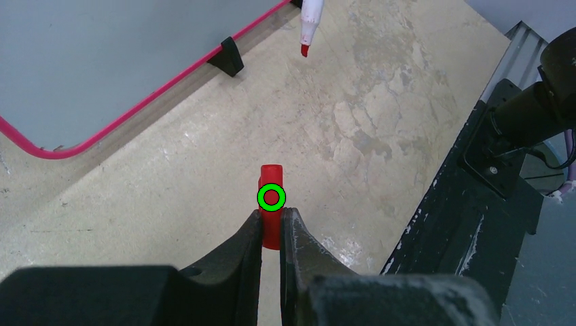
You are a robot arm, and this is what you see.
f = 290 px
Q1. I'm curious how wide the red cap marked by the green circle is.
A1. 1.2 cm

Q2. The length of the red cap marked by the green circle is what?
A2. 4.1 cm

